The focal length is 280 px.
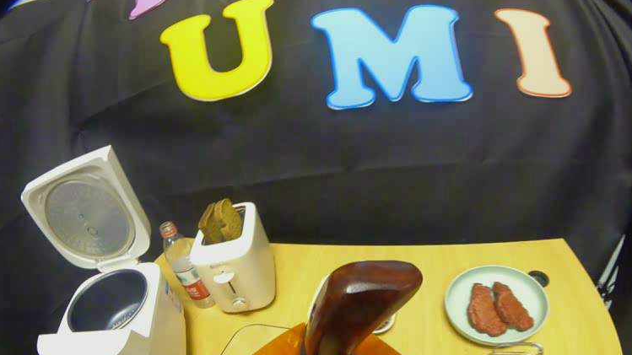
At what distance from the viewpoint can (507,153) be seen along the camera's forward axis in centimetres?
53.5

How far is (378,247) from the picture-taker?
1.972 feet

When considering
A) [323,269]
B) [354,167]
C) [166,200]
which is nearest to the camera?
[323,269]

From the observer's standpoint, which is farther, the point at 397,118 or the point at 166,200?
the point at 166,200

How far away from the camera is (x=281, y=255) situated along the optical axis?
63.9 centimetres

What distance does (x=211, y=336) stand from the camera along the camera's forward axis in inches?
15.60

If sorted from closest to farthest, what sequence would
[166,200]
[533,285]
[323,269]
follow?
[533,285] < [323,269] < [166,200]

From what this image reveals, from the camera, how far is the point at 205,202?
0.748m

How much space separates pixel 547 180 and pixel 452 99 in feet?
1.131

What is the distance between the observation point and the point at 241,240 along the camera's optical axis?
43.9 centimetres

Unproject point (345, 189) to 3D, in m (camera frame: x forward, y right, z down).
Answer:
(0.668, 0.073, 0.033)

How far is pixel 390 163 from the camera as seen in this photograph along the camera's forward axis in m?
0.622

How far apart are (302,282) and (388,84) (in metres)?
0.527

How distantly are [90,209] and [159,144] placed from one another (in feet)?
1.281

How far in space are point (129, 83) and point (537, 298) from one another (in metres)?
1.146

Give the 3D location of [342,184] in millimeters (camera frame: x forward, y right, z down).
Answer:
(665, 64, 18)

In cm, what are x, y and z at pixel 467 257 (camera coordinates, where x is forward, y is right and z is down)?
(49.2, 32.8, 18.5)

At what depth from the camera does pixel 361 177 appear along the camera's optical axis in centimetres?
65.0

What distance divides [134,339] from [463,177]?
2.372 feet

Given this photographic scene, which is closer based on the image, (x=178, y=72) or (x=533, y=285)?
(x=533, y=285)

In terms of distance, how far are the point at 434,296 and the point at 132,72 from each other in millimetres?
994

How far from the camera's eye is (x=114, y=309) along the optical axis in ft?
1.190

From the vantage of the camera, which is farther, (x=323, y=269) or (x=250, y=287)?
(x=323, y=269)
